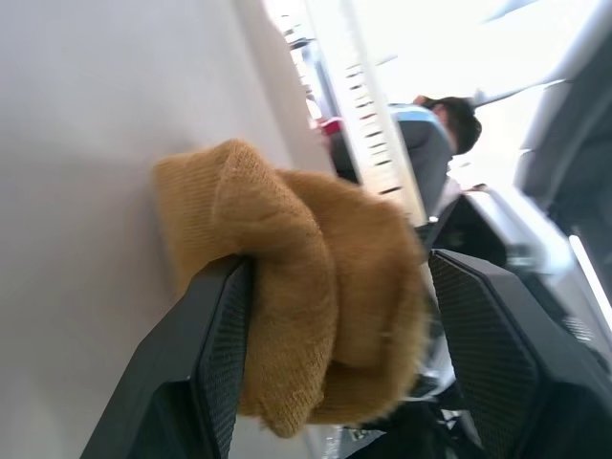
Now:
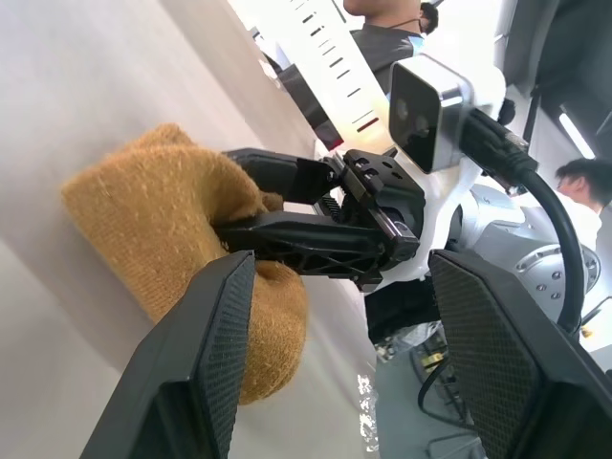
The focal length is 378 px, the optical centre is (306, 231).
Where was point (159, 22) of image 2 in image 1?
[247, 70]
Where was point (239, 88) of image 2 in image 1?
[291, 135]
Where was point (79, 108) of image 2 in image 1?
[193, 118]
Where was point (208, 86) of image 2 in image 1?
[270, 127]
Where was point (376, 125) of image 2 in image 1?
[398, 193]
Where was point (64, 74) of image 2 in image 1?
[188, 93]
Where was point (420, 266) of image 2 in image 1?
hidden
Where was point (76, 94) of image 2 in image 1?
[192, 108]
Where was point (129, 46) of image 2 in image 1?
[226, 83]
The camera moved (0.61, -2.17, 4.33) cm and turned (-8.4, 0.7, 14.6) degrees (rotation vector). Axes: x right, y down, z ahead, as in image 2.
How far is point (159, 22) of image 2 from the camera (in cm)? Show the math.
In image 1: (247, 70)
Lens distortion: small
Corrected for the turn = (247, 70) rotated by (8.4, -0.7, -14.6) degrees = (189, 23)
Disparity in x = 189 − 159 = 30 px
Pixels from centre = 189 − 306 = -117 px
Depth = (focal length × move right − pixels from centre × move ahead) ÷ disparity = (378 × 0.61 − (-117) × 4.33) ÷ 30 = (230.58 − (-506.61)) ÷ 30 = 737.19 ÷ 30 = 24.6 cm
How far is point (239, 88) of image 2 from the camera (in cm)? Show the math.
In image 1: (291, 135)
Lens distortion: small
Corrected for the turn = (291, 135) rotated by (8.4, -0.7, -14.6) degrees = (253, 82)
Disparity in x = 253 − 239 = 14 px
Pixels from centre = 253 − 306 = -53 px
Depth = (focal length × move right − pixels from centre × move ahead) ÷ disparity = (378 × 0.61 − (-53) × 4.33) ÷ 14 = (230.58 − (-229.49)) ÷ 14 = 460.07 ÷ 14 = 32.9 cm
